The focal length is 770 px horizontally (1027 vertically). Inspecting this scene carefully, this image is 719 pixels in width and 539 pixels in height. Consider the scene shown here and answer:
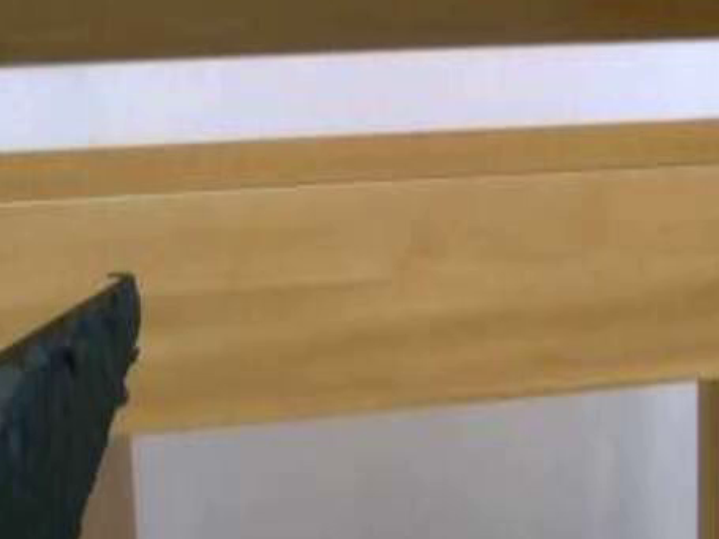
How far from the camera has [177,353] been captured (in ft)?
1.098

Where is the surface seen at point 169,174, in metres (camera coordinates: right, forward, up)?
(-0.079, 0.328, 0.030)

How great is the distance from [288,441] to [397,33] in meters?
0.475

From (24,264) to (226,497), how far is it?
2.366 ft

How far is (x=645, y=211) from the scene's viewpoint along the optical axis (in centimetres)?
34.7

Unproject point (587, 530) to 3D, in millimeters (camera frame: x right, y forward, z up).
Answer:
(321, 1058, -276)

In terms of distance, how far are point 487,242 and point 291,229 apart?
8.7 centimetres

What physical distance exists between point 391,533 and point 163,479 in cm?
30.6

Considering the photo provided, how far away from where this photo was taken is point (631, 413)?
104.6 centimetres

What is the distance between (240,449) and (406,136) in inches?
28.32

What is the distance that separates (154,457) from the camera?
3.250 feet

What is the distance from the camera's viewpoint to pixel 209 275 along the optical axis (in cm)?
33.3

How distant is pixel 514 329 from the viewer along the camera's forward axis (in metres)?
0.346

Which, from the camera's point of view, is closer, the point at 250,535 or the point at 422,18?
the point at 422,18

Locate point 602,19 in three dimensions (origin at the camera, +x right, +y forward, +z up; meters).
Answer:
(0.219, 0.686, 0.168)

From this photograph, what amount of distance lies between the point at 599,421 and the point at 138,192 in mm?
851

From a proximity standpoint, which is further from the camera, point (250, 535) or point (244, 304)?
point (250, 535)

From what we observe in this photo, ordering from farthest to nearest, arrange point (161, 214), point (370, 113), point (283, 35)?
point (370, 113), point (283, 35), point (161, 214)

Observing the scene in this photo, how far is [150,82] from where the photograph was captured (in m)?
0.931

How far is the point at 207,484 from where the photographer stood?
100.6 cm

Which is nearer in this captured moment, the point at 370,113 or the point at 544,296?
the point at 544,296

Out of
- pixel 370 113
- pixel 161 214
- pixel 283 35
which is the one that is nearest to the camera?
pixel 161 214

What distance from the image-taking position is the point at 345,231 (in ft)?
1.102
